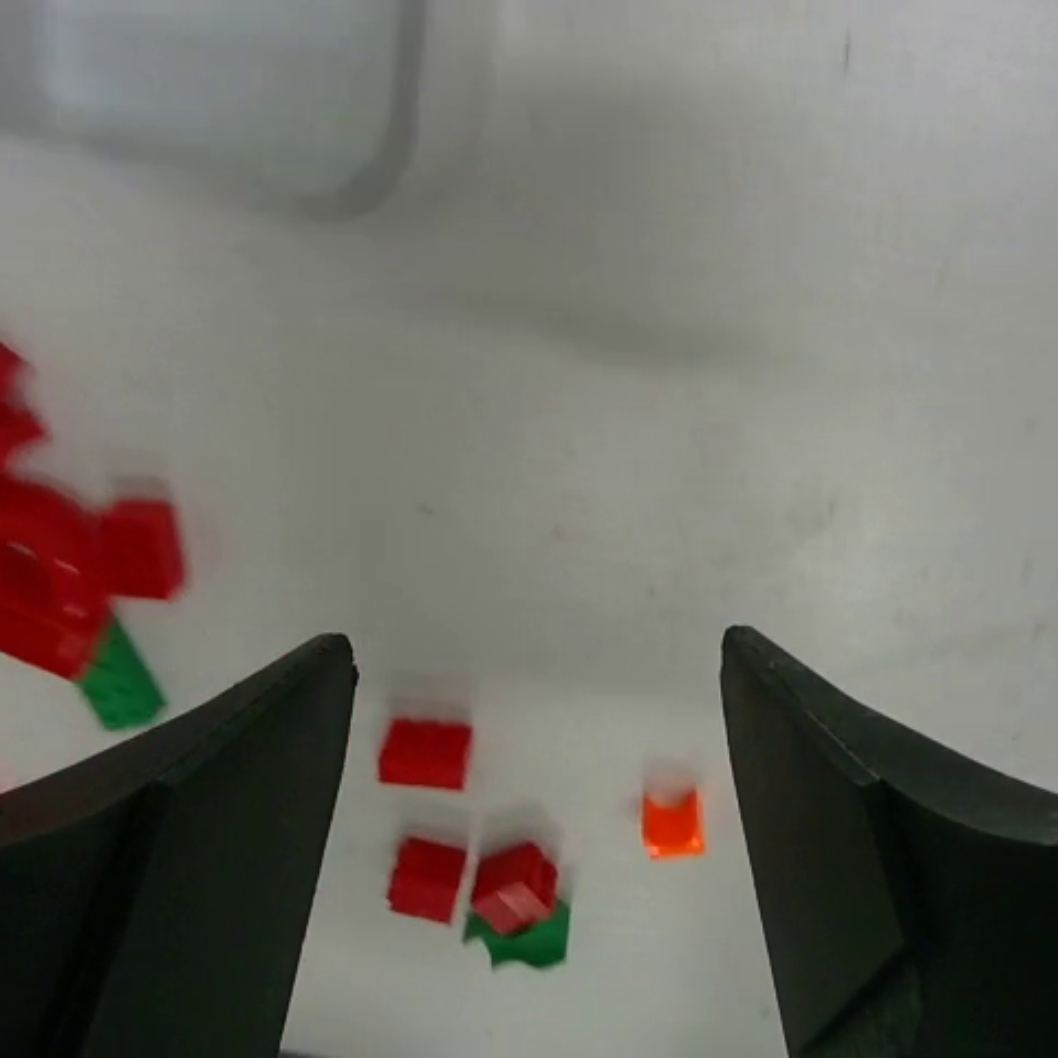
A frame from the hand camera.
Input: If this photo were rotated 180 degrees, would the green lego @ (117, 688) end up to the left or right of the red lego @ (426, 876)?
Output: right
Input: Scanning this photo from top to bottom, which do you reach first, the red lego @ (426, 876) or the green lego @ (117, 688)?
Output: the green lego
Input: In a top-bottom mirrored copy of this photo, which side shows the green lego @ (117, 688), left or right?
Output: left
